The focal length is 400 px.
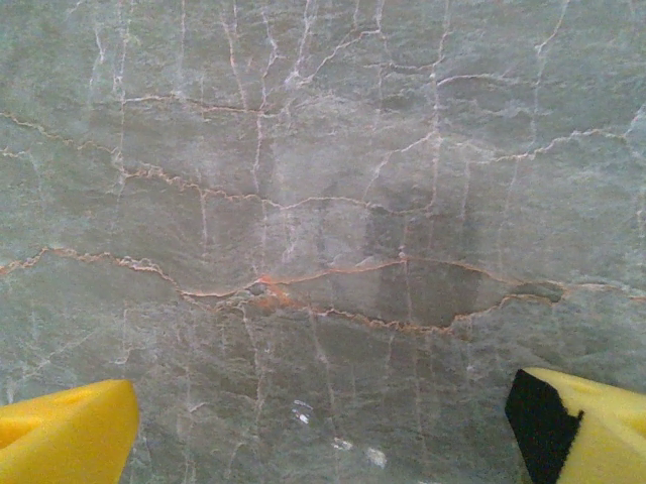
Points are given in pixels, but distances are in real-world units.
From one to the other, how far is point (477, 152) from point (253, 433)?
94 mm

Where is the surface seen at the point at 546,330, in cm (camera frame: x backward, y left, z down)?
(-9.2, -5.3, 2.0)

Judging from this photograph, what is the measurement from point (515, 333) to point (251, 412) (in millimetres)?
72

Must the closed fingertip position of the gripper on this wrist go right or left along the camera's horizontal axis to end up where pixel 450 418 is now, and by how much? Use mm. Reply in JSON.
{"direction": "right", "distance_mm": 31}

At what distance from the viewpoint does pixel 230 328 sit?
11.0 centimetres

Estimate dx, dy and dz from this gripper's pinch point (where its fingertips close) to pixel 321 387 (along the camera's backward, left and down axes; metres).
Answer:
(-0.011, 0.000, 0.004)

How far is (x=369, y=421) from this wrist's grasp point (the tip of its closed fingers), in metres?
0.02

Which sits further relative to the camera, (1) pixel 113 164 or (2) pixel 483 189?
(1) pixel 113 164

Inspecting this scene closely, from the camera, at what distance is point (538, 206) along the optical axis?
0.300 ft

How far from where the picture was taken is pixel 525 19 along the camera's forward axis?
9.1 cm

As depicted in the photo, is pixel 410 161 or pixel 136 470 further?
pixel 136 470

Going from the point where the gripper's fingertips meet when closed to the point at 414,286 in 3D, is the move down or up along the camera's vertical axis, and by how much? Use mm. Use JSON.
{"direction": "up", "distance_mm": 24}

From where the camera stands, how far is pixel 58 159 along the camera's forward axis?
123 millimetres

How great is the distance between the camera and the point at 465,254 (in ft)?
0.31

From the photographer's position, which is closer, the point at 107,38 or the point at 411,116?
the point at 411,116

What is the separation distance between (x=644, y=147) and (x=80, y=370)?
16.2 centimetres

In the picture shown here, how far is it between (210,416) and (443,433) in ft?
0.21

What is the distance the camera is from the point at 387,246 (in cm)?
10.0

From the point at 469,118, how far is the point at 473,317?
1.88 inches

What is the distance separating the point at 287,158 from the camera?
0.11m

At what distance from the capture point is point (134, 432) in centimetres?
9.3

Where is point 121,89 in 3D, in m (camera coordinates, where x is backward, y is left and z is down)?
(-0.117, 0.058, -0.046)

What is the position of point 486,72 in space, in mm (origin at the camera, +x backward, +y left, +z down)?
(-94, -40, -41)

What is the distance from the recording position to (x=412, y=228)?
98mm

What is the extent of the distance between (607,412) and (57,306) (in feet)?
0.47
